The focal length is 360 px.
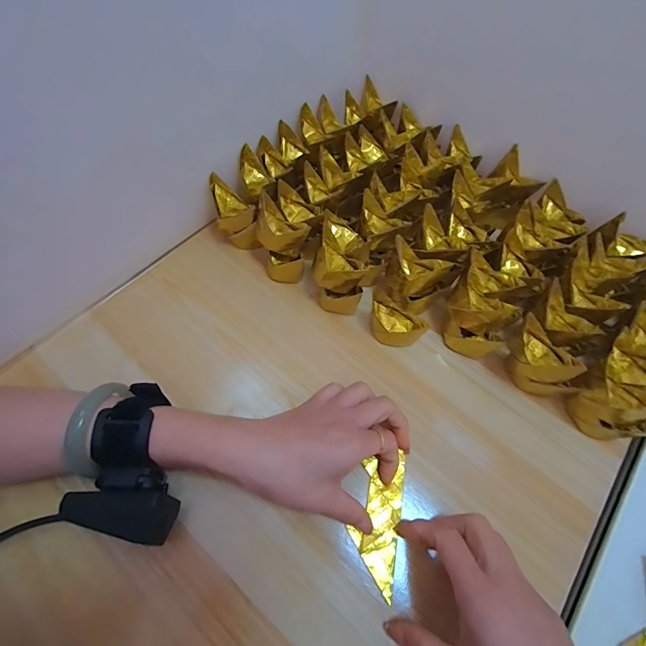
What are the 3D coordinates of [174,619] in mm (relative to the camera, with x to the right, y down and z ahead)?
(-99, 198, 239)

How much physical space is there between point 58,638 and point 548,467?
0.38m

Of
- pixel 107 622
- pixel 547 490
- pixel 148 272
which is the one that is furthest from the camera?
pixel 148 272

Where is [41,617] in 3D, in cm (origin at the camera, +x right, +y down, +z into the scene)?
(-18.0, 18.8, 22.8)

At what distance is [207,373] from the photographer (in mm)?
339

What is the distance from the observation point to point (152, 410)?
0.25 m

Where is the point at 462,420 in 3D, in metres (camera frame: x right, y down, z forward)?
(0.134, 0.095, 0.346)

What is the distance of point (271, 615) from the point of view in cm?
24.9

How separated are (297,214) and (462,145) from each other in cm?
22.4

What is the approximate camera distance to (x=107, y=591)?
0.791 ft

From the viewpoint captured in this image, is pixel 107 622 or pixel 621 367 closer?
pixel 107 622

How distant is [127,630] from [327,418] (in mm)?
186

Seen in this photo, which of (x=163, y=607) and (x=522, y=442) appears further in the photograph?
(x=522, y=442)

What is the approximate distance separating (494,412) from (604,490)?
0.324 ft

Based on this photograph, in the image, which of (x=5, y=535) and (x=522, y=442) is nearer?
(x=5, y=535)

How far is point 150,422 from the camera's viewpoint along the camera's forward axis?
0.24m

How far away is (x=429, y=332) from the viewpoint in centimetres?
36.4

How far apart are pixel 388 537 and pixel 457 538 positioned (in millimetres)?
56

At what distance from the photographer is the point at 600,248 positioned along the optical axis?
0.35 m

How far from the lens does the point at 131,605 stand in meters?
0.24

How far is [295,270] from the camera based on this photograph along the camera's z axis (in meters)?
0.36

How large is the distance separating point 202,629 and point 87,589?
8.2 cm

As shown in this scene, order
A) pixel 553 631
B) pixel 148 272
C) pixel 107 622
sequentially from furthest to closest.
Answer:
pixel 148 272
pixel 107 622
pixel 553 631
